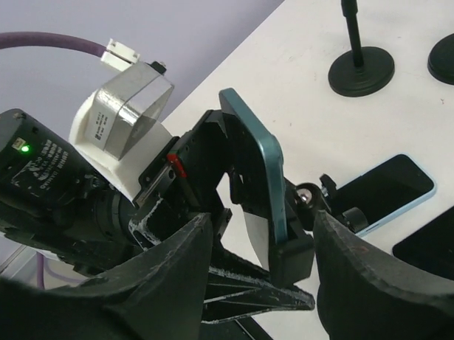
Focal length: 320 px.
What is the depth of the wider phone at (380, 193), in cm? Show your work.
True span ≈ 7.4 cm
Edge pixels: (368, 171), (394, 217)
Span in the image = √((394 − 368)² + (217 − 171)²) = 53 px
Distance = focal length × true span / span in the image = 320 × 7.4 / 53 = 44.7 cm
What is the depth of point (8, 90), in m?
0.57
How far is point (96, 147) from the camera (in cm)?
18.4
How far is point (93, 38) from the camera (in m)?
0.62
